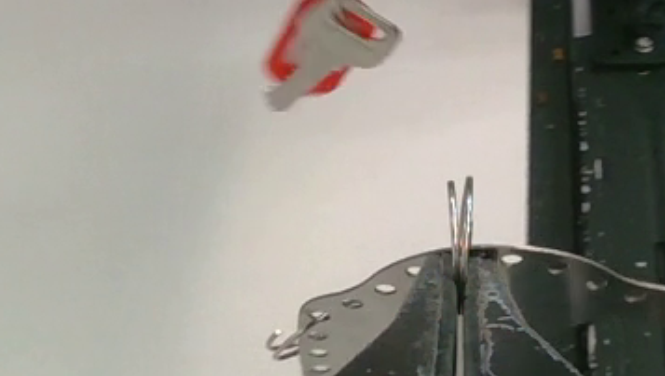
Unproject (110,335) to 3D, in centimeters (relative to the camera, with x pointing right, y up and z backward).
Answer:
(-12.6, -8.6, -49.5)

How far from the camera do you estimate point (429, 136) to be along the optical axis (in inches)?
20.98

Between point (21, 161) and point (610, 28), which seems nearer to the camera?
point (610, 28)

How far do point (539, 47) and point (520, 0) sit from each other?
48 mm

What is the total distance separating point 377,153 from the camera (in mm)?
533

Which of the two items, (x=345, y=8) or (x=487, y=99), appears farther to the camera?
(x=487, y=99)

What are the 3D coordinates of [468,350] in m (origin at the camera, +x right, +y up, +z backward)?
(0.017, -0.021, -0.100)

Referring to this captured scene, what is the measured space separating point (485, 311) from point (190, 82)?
0.516 metres

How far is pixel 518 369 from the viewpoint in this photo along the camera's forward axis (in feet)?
0.296

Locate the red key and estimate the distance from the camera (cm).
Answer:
(317, 49), 20.8 cm

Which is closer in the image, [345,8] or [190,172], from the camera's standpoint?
[345,8]

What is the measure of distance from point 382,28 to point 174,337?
326 millimetres

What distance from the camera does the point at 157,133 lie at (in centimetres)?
58.2

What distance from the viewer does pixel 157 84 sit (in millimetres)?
610

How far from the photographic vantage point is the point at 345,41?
0.675 feet

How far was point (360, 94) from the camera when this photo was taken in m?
0.566

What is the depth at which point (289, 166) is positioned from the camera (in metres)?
0.542

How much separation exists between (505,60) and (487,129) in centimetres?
6.4
